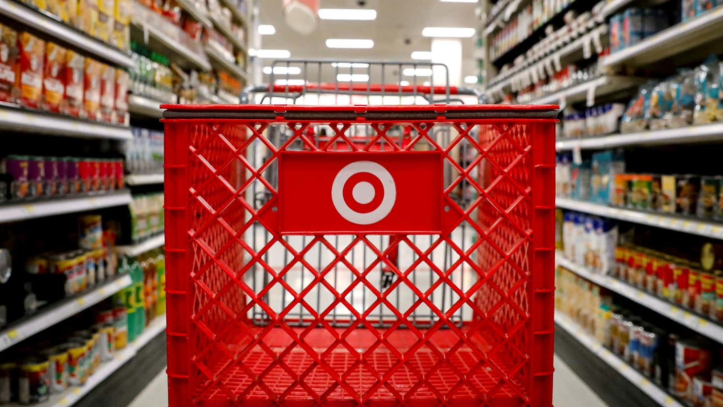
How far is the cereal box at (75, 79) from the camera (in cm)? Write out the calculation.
Edges: (75, 52), (72, 115)
True span ≈ 26.4 cm
Apparent span = √((75 - 72)² + (115 - 52)²) = 63 px
Focal length ≈ 530 px
Depth = focal length × true span / apparent span = 530 × 26.4 / 63 = 222.1 cm
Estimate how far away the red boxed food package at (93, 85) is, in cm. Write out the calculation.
Edges: (94, 60), (91, 119)
True span ≈ 26.4 cm
Apparent span = √((94 - 91)² + (119 - 60)²) = 59 px
Depth = focal length × true span / apparent span = 530 × 26.4 / 59 = 237.2 cm
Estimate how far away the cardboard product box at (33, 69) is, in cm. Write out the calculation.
Edges: (32, 34), (30, 107)
True span ≈ 26.3 cm
Apparent span = √((32 - 30)² + (107 - 34)²) = 73 px
Depth = focal length × true span / apparent span = 530 × 26.3 / 73 = 190.9 cm
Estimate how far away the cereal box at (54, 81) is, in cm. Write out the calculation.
Edges: (55, 43), (52, 111)
True span ≈ 26.5 cm
Apparent span = √((55 - 52)² + (111 - 43)²) = 68 px
Depth = focal length × true span / apparent span = 530 × 26.5 / 68 = 206.5 cm
